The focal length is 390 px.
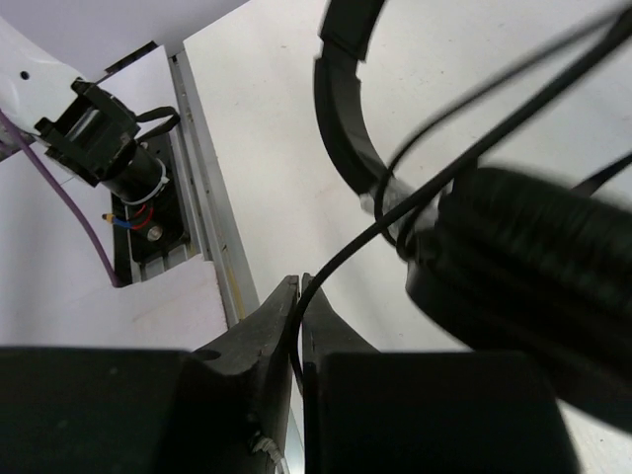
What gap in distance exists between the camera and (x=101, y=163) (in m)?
0.376

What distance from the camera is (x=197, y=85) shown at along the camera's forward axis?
54.9 centimetres

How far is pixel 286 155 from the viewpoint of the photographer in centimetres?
42.8

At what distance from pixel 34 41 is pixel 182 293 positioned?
49.1 centimetres

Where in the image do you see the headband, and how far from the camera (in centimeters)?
[340, 89], 14.2 centimeters

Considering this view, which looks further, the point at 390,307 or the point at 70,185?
the point at 70,185

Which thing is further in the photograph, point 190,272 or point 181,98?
point 181,98

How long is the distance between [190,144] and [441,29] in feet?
1.103

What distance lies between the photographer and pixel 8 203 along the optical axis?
1.898ft

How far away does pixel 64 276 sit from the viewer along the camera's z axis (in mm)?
466

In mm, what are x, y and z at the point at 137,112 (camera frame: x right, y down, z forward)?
(-264, -194, 568)

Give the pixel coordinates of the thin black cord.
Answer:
(474, 148)

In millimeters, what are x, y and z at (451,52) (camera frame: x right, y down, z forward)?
(146, -205, 412)

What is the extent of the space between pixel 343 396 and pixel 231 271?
37.0 cm

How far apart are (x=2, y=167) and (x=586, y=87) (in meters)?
0.815

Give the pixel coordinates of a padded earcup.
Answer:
(544, 257)

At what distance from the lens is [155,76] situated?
598 millimetres

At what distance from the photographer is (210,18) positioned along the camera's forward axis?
2.071ft

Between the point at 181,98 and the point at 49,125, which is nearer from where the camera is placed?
the point at 49,125

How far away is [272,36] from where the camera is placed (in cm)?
54.0
